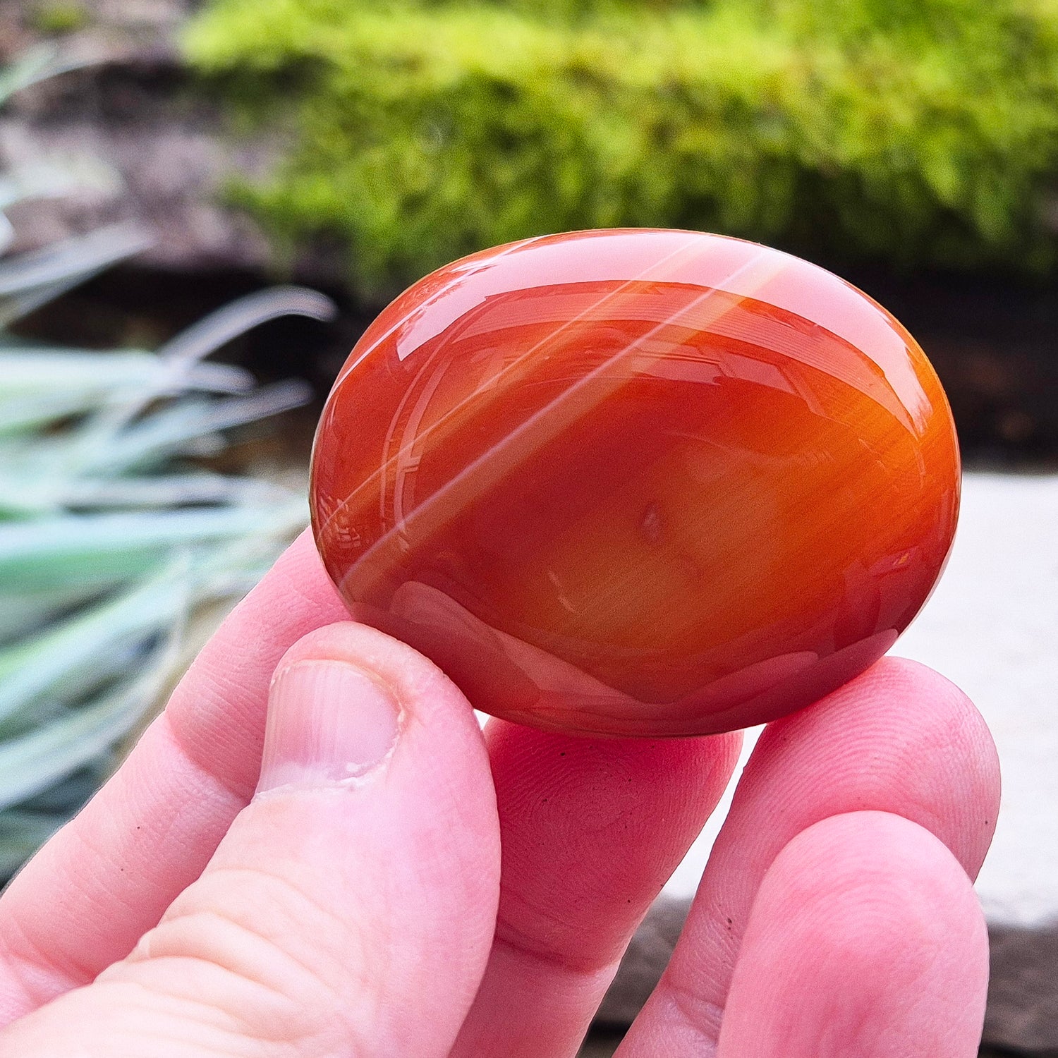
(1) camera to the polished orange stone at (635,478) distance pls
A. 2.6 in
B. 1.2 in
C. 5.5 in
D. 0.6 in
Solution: C
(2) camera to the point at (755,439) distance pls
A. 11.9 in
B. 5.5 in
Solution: B
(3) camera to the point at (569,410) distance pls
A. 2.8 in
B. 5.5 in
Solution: B
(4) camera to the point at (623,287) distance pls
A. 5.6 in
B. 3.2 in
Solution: A
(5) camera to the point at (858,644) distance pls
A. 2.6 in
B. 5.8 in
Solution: B
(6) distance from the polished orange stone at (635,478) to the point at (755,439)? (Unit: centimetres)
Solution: 1.1 cm
